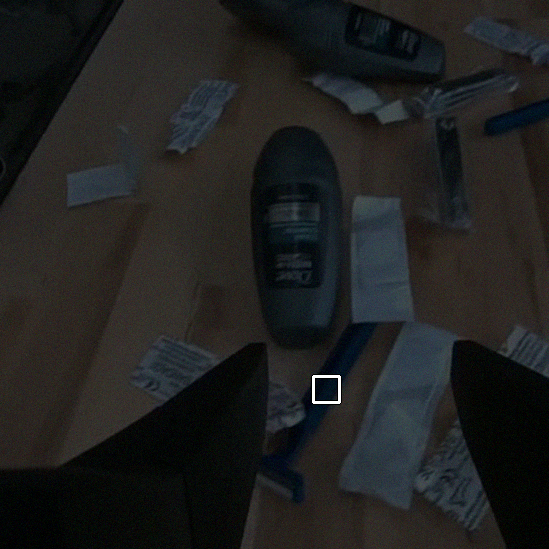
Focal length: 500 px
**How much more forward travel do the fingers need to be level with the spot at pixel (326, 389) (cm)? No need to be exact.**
9

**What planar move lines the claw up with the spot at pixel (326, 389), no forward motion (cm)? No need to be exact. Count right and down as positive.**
(-1, 7)

